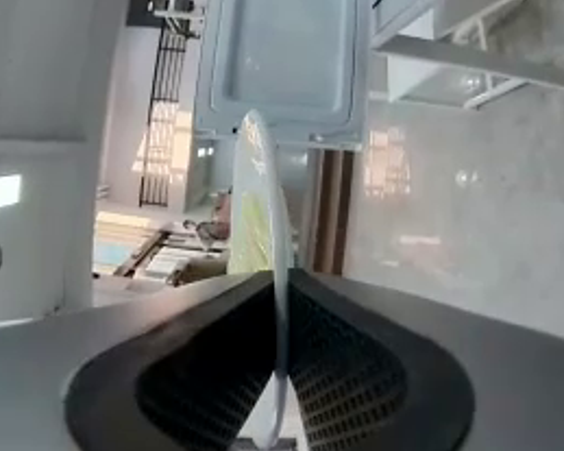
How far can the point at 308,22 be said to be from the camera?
396 millimetres

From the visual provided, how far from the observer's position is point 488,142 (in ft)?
3.97

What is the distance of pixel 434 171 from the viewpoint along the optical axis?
65.17 inches

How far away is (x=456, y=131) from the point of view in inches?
56.36

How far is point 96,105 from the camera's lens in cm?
312.1

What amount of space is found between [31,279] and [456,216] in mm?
3521

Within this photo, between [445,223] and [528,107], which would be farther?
[445,223]

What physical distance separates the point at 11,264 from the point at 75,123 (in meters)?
1.58

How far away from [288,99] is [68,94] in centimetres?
344.4

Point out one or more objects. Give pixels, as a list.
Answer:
- plate [268,210]

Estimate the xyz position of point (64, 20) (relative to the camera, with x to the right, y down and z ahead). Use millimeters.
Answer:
(-2131, -1790, 2352)

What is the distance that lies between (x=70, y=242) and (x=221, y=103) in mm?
3783

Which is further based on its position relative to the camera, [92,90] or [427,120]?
[92,90]

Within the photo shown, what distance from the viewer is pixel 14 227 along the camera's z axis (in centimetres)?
244.8

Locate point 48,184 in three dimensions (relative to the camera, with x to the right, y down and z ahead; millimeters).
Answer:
(-2272, -271, 2848)

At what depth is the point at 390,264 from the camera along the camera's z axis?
7.208 feet

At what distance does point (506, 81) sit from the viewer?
3.249ft

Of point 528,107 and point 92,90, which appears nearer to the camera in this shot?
point 528,107
